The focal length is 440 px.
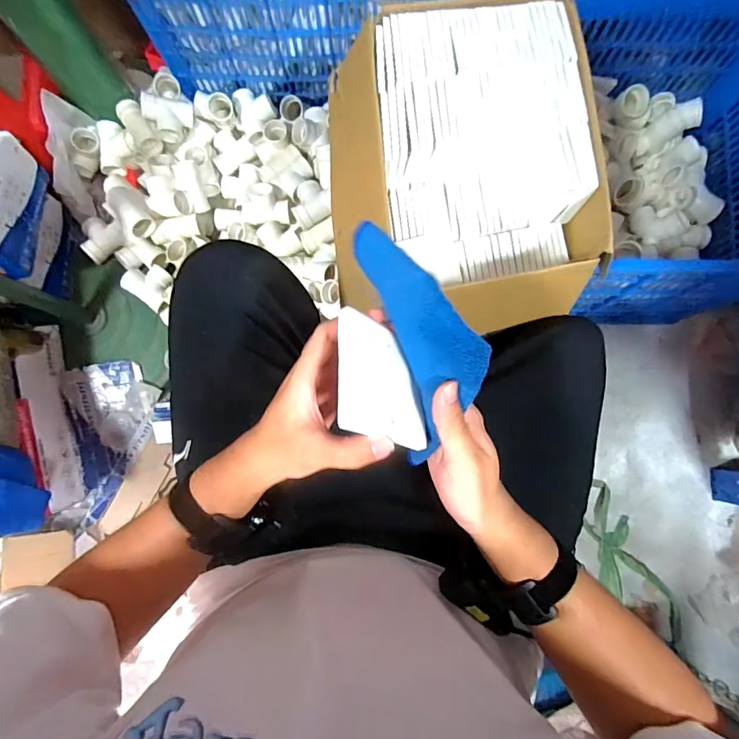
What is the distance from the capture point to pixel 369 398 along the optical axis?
0.973ft

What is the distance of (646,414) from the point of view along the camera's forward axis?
1025mm

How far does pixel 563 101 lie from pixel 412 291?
403 mm

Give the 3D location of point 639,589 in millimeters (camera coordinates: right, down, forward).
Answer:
(619, 505, 980)

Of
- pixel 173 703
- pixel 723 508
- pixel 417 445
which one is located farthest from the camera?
pixel 723 508

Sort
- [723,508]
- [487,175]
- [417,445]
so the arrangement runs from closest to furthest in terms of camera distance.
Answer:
1. [417,445]
2. [487,175]
3. [723,508]

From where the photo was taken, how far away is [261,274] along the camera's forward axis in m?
0.470

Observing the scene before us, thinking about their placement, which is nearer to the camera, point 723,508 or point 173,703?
point 173,703

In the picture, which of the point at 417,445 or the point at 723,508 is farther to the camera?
the point at 723,508

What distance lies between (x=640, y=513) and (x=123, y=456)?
1.239 meters

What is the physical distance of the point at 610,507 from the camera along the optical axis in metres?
1.017

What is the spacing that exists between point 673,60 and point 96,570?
1248 mm

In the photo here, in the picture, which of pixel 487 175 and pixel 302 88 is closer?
pixel 487 175

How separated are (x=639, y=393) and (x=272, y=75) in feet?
3.637

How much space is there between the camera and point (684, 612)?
95.7 centimetres

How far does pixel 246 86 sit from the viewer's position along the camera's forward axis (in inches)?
41.24

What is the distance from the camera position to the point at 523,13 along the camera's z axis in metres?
0.555

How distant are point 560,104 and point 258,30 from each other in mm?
680

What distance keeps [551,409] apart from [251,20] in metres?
0.925

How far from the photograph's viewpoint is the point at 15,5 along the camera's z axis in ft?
2.817

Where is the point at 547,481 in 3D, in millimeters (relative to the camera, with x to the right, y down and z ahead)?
(211, 133, 511)

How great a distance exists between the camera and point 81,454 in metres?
1.047

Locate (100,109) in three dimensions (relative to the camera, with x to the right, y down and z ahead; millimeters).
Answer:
(-602, -581, 1022)
